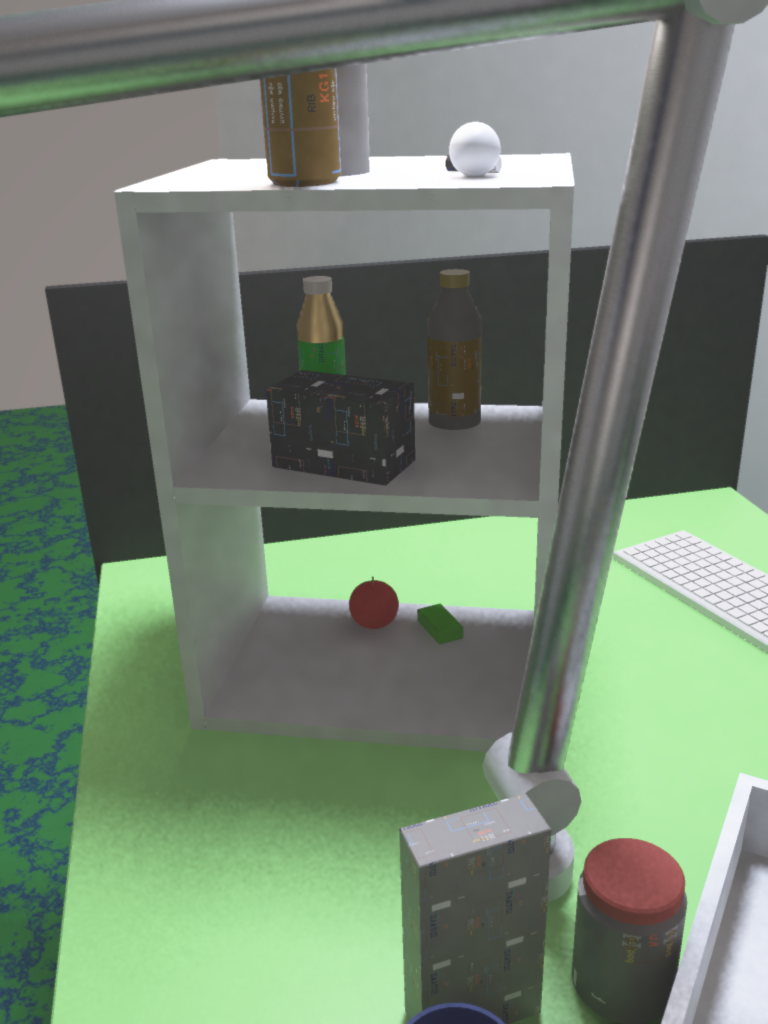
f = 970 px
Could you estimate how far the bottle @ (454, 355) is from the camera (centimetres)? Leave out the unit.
99.4
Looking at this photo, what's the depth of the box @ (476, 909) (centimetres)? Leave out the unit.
64.8
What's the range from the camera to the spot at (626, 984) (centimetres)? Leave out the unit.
68.4
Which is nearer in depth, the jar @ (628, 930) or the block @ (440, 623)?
jar
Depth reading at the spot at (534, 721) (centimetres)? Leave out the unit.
75.3
